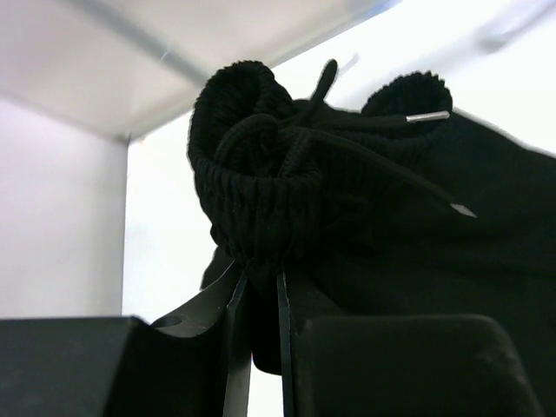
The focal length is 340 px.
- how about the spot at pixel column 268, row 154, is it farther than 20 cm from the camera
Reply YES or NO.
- NO
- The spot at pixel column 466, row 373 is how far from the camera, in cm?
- 3.0 cm
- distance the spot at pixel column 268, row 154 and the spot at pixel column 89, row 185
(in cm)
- 80.2 cm
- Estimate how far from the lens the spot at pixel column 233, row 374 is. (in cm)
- 7.9 cm
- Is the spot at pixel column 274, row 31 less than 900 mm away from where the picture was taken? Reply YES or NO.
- YES
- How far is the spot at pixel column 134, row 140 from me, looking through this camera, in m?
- 0.829 m
